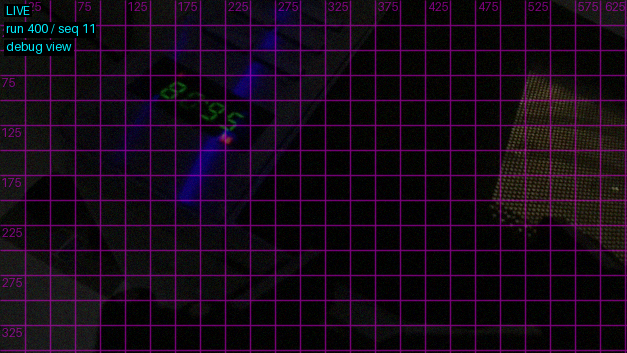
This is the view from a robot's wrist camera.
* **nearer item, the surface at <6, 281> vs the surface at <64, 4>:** The surface at <6, 281>
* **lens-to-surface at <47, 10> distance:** 0.56 m
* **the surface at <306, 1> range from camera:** 0.23 m
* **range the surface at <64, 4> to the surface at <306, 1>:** 0.45 m
